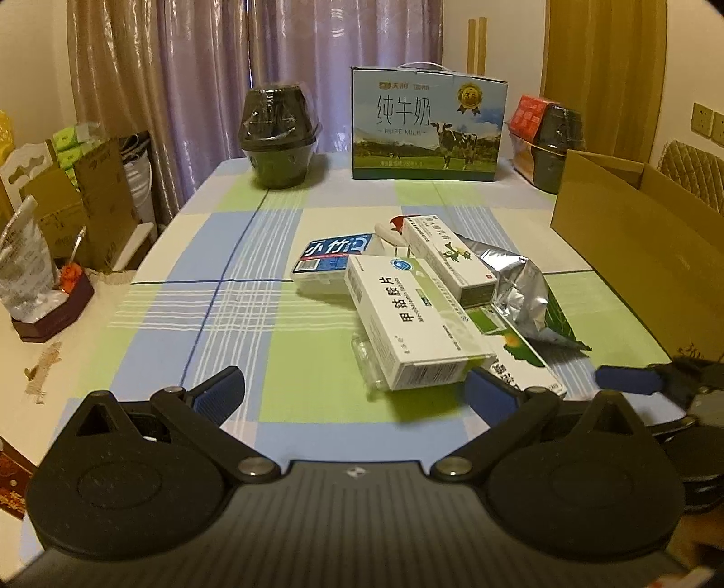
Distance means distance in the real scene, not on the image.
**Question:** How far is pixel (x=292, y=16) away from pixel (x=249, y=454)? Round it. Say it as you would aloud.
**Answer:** one hundred fifty-five centimetres

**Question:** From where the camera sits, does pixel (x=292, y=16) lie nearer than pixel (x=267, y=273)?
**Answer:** no

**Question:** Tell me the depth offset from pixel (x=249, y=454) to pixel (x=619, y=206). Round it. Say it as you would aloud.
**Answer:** twenty-four centimetres

